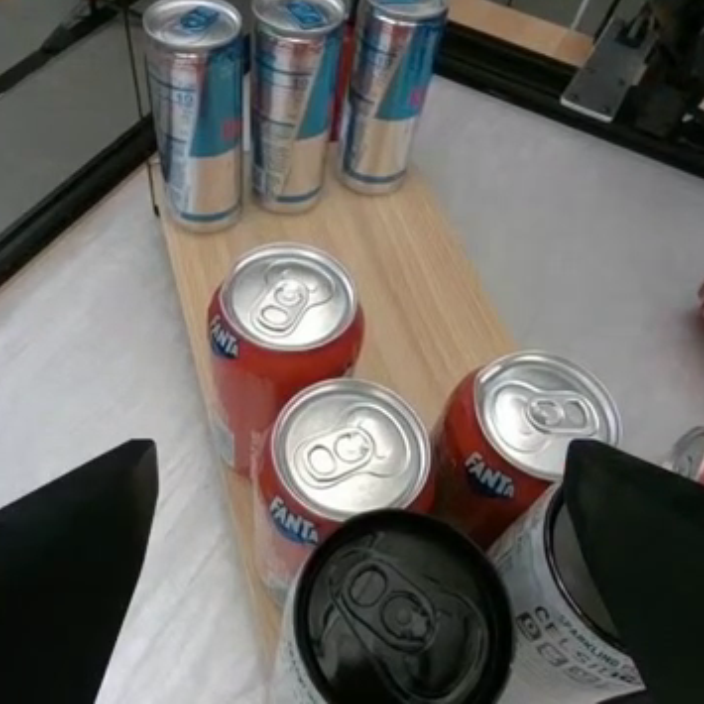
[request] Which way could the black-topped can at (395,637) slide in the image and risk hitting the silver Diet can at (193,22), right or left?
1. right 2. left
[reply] 2
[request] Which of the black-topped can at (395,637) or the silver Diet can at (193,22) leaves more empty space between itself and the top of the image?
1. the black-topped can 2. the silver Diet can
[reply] 1
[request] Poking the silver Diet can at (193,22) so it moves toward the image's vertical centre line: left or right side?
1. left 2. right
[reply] 1
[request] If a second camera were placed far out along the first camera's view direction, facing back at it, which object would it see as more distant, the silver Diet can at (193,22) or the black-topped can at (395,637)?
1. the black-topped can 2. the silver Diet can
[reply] 1
